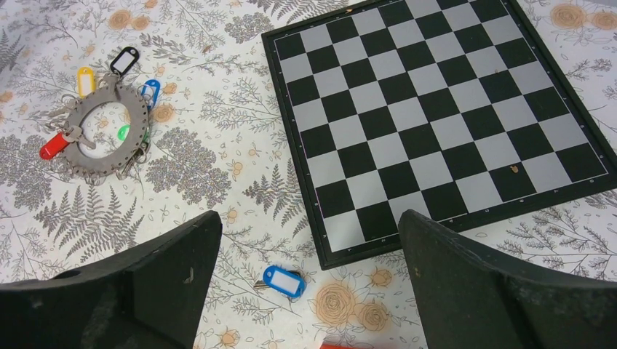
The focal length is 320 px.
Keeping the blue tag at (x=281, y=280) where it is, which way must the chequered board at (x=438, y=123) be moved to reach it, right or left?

Left

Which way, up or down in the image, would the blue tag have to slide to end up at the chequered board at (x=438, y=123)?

Up

